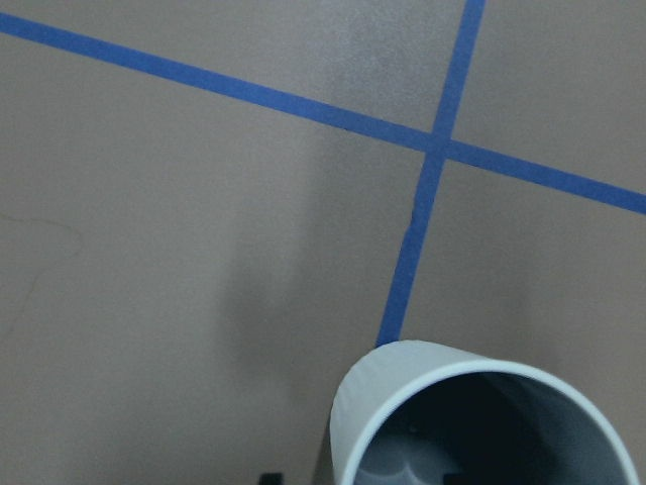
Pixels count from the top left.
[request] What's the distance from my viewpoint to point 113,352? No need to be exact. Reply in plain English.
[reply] The range from the camera to point 113,352 is 22 centimetres.
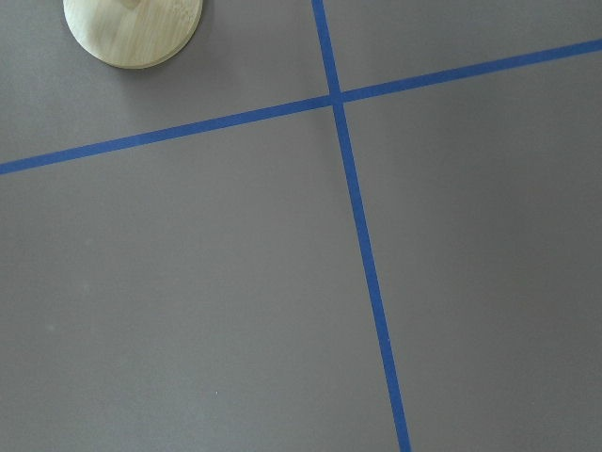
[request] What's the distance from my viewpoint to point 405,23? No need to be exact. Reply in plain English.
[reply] The range from the camera to point 405,23 is 40 centimetres.
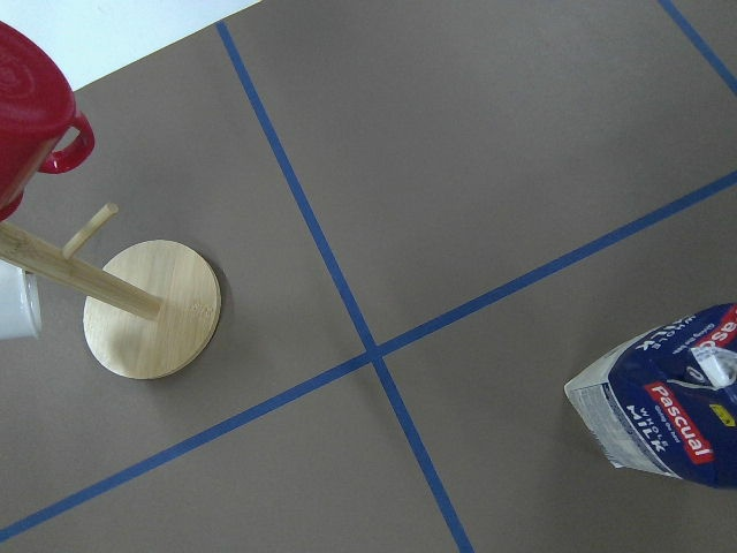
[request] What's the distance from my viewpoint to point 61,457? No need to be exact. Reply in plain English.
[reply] The range from the camera to point 61,457 is 47 centimetres.
